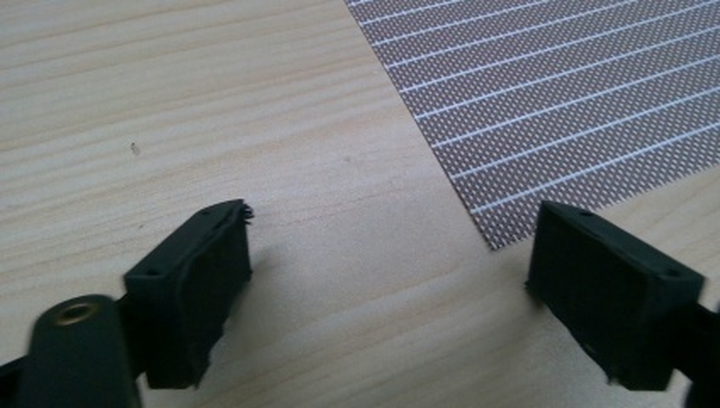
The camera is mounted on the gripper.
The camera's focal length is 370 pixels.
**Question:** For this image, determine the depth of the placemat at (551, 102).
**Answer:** I'd estimate 5.0 inches.

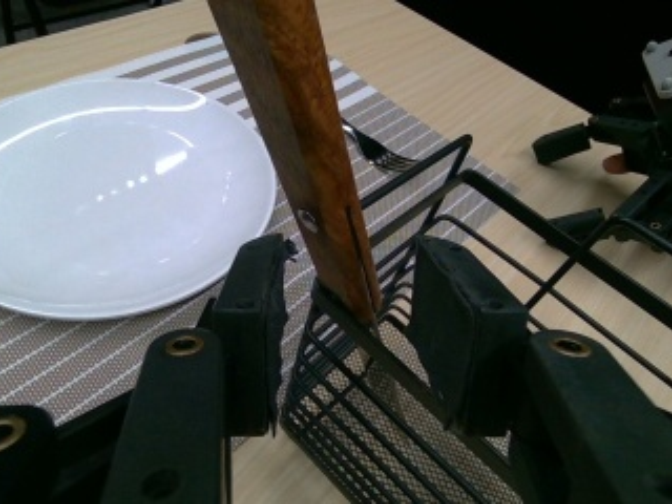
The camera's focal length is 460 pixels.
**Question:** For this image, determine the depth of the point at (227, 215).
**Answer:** I'd estimate 11.3 inches.

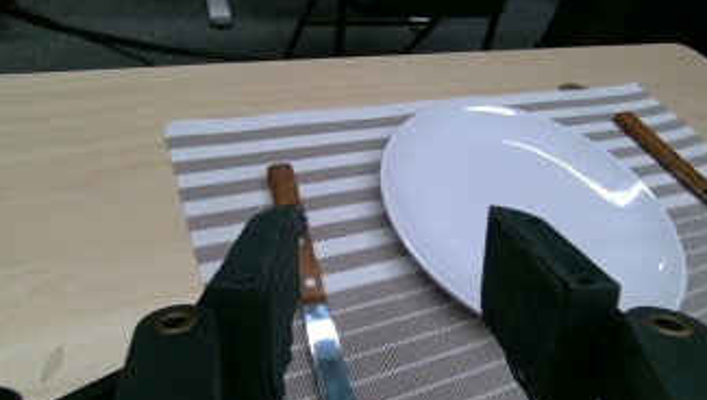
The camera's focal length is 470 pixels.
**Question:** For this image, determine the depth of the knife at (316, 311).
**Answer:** I'd estimate 9.3 inches.

